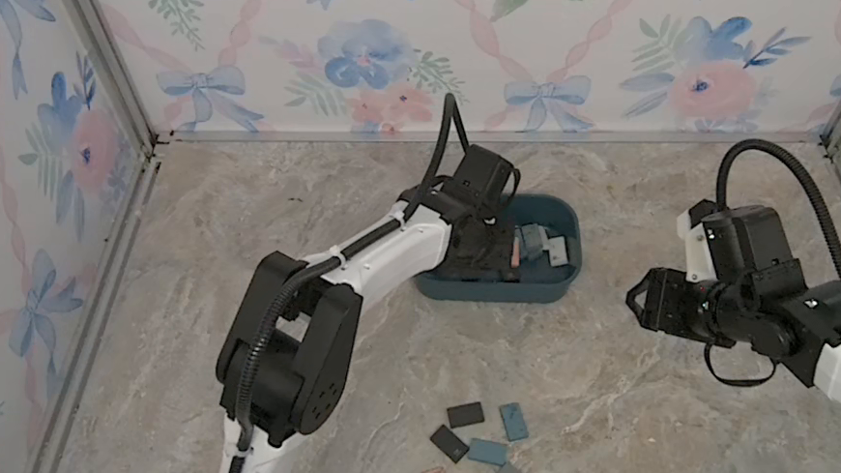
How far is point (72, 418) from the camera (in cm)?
93.2
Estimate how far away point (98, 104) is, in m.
1.117
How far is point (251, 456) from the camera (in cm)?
59.4
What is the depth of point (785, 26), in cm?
109.8
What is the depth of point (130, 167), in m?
1.230
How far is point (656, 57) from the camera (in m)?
1.144
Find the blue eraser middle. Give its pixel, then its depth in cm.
(512, 414), 91.6 cm
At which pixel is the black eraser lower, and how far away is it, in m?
(446, 438), 0.900 m
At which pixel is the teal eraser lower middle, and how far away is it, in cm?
(498, 453), 89.5 cm
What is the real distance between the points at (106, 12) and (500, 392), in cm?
78.8
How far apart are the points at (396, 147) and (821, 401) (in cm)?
72.9
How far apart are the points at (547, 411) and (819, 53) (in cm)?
70.9
